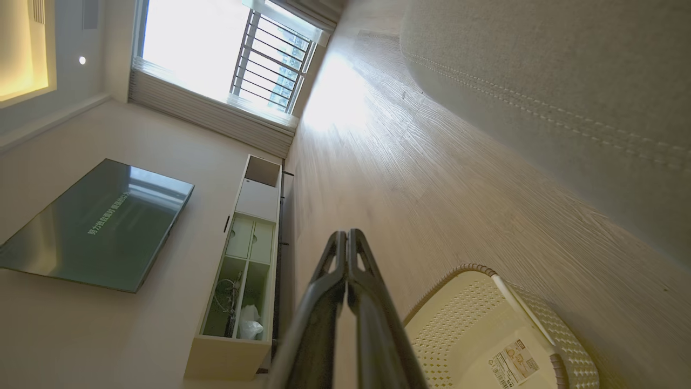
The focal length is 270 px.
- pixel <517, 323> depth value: 0.45 metres
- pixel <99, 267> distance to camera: 1.42 metres
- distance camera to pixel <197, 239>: 1.96 metres
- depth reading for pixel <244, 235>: 1.79 metres
